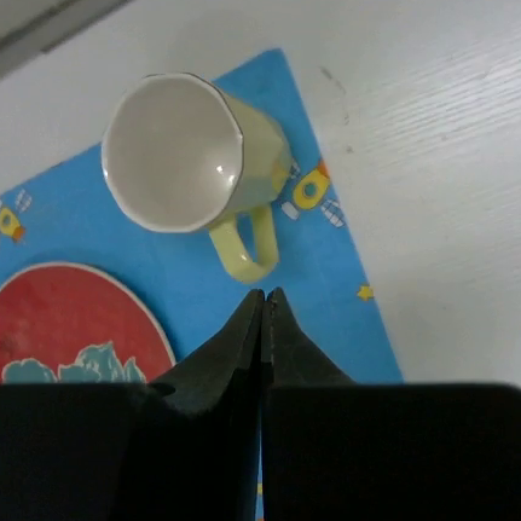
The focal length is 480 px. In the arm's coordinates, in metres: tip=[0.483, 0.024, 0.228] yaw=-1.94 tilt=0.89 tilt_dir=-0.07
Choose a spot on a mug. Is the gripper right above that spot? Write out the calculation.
Mug: at (184, 155)
Where the gripper would land: (374, 253)
Offset right in the image ~ -0.093 m
Offset up in the image ~ 0.061 m
Image right, in the arm's axes = (cos(yaw), sin(yaw)) = (cos(-1.94), sin(-1.94)) = (-0.361, -0.933)
Image up, in the arm's axes = (-sin(yaw), cos(yaw)) = (0.933, -0.361)
Move = offset right * image right + offset up * image up = -0.093 * (-0.361, -0.933) + 0.061 * (0.933, -0.361) = (0.090, 0.065) m
New position = tip + move = (0.483, 0.024) + (0.090, 0.065) = (0.573, 0.089) m
Distance to move = sqrt(0.090**2 + 0.065**2) = 0.111 m
Lined up (within 0.02 m)? 0.111 >= 0.02, so no
